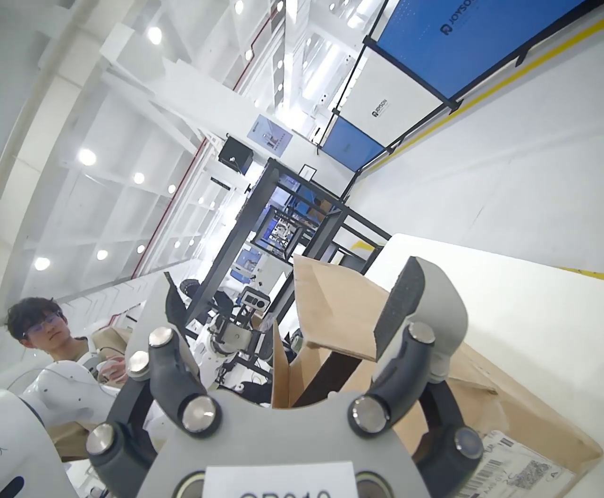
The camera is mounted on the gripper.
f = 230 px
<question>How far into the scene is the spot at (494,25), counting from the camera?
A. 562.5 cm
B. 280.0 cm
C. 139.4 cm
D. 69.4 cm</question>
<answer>C.</answer>
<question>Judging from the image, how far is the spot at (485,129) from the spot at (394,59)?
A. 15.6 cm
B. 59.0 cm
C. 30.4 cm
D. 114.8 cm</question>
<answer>D.</answer>
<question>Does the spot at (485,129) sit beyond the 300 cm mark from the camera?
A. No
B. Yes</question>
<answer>A.</answer>
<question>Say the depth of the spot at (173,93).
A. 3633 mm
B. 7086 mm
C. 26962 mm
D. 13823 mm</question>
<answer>A.</answer>
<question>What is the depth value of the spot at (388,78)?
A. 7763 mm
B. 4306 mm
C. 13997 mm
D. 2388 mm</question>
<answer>D.</answer>
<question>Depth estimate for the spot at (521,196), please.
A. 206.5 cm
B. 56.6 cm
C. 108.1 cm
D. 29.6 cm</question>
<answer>C.</answer>
